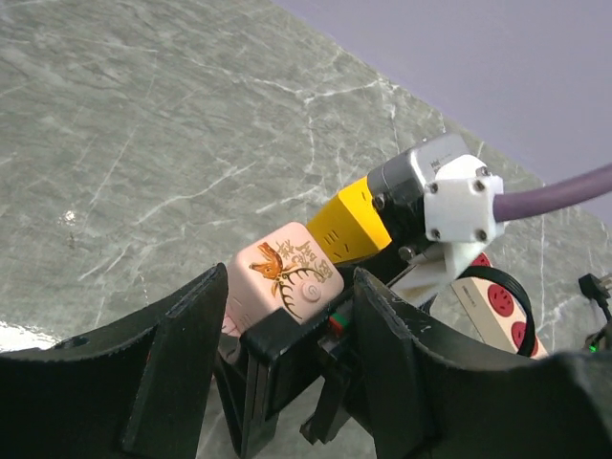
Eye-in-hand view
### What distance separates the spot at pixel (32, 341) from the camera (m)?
I'd say 0.222 m.

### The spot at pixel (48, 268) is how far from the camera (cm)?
The depth is 24.3 cm.

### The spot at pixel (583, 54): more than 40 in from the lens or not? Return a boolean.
false

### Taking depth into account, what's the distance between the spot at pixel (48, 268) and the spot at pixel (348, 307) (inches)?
I get 8.2 in.

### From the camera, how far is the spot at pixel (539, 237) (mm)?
564 mm or so.

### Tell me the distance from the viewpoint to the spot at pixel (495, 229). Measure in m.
About 0.110 m.

